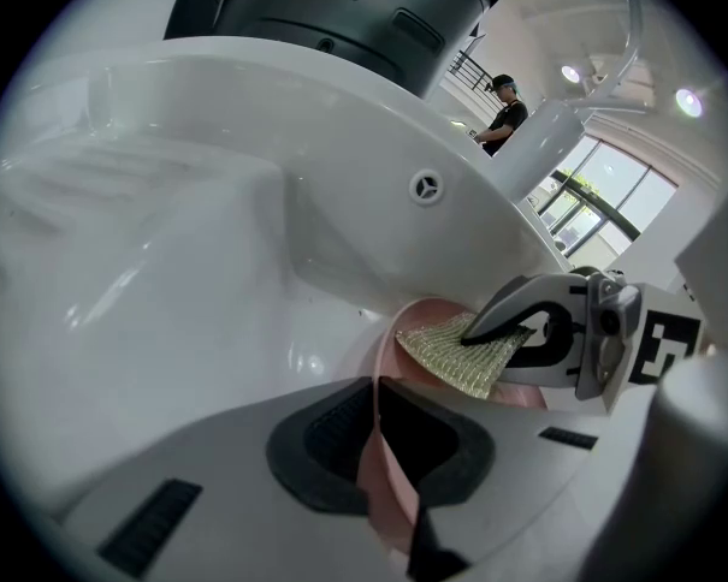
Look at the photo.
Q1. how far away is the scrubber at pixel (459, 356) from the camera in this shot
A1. Its depth is about 14.2 centimeters.

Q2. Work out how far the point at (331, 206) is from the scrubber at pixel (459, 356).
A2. It's about 16.1 centimeters.

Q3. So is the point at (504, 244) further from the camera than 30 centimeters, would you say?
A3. no

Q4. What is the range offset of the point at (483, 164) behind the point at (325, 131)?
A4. 7.9 centimeters farther.

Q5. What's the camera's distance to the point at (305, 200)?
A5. I'd say 11.5 centimeters.

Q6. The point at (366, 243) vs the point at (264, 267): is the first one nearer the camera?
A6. no

